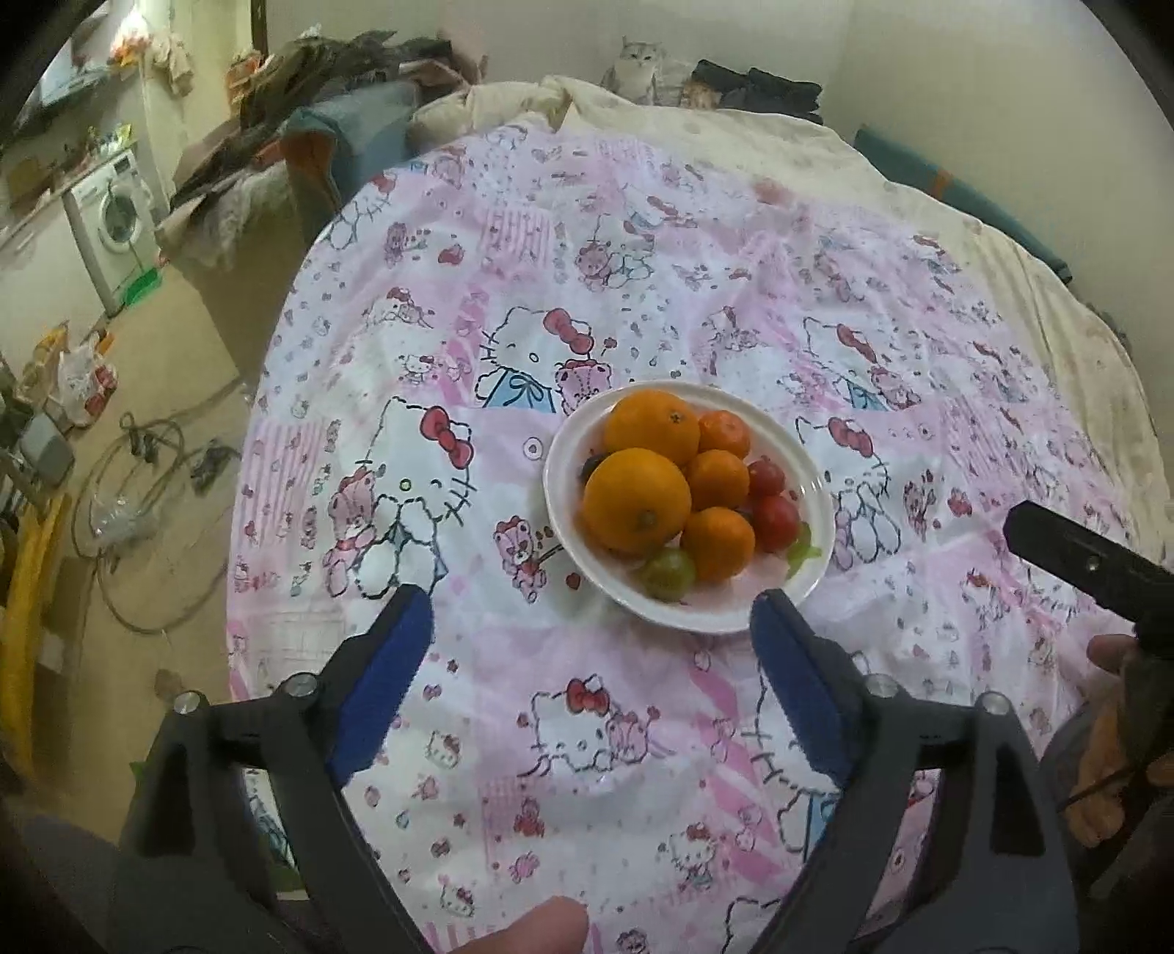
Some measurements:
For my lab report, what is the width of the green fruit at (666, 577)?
3.2cm
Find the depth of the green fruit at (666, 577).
24.2cm
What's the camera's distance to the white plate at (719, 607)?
24.6cm
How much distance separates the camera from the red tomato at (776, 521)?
27.3cm
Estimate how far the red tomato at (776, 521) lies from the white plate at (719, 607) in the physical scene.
7.0cm
